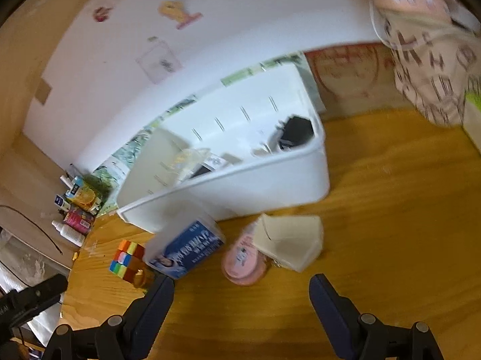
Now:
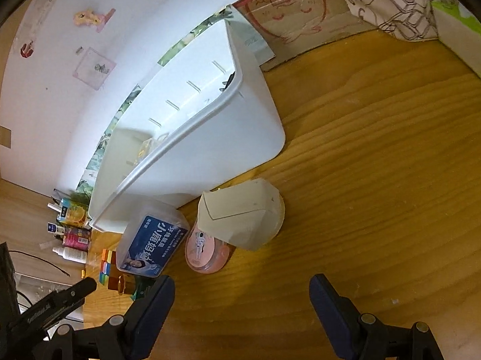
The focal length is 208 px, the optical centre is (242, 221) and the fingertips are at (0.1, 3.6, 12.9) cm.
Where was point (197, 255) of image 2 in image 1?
[235, 267]
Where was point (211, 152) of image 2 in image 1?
[272, 185]
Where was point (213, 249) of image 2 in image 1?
[255, 265]
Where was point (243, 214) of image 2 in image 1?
[297, 240]
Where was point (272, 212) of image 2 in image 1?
[319, 244]
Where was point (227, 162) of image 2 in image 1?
[279, 196]
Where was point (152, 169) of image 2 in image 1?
[213, 184]
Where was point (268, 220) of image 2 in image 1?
[314, 249]
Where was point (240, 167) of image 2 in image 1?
[287, 202]
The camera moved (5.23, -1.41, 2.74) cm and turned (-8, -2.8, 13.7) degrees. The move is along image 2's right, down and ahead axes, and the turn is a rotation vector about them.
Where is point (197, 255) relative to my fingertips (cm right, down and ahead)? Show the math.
In image 1: (235, 267)
Lens distortion: small
With the camera's turn undone = (235, 267) rotated by (8, 2.8, -13.7) degrees = (253, 237)
Parallax in x = 253 − 197 = 56 px
Pixels from centre = 253 − 242 = 11 px
Depth = (focal length × move right − pixels from centre × move ahead) ÷ parallax = (208 × 5.23 − 11 × 2.74) ÷ 56 = (1087.84 − 30.14) ÷ 56 = 1057.7 ÷ 56 = 18.9 cm
Right of the camera ≈ -4.2 cm
Down from the camera ≈ 3.2 cm
Offset = (right, down, depth) − fingertips = (-4.2, 3.2, 18.9) − (0.1, 3.6, 12.9) = (-4.3, -0.4, 6.0) cm
Between the fingers? no
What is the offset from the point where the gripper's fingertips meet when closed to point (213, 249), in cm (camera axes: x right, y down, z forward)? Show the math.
In image 1: (255, 265)
Lens distortion: small
With the camera's turn undone = (255, 265) rotated by (8, 2.8, -13.7) degrees = (271, 230)
Parallax in x = 271 − 213 = 58 px
Pixels from centre = 271 − 242 = 29 px
Depth = (focal length × move right − pixels from centre × move ahead) ÷ parallax = (208 × 5.23 − 29 × 2.74) ÷ 58 = (1087.84 − 79.46) ÷ 58 = 1008.38 ÷ 58 = 17.4 cm
Right of the camera = (x − centre x) × depth ÷ focal length = (213 − 242) × 17.4 ÷ 208 = -2.4 cm
Down from the camera = (y − centre y) × depth ÷ focal length = (249 − 221) × 17.4 ÷ 208 = 2.3 cm
Offset = (right, down, depth) − fingertips = (-2.4, 2.3, 17.4) − (0.1, 3.6, 12.9) = (-2.5, -1.3, 4.5) cm
Between the fingers? no
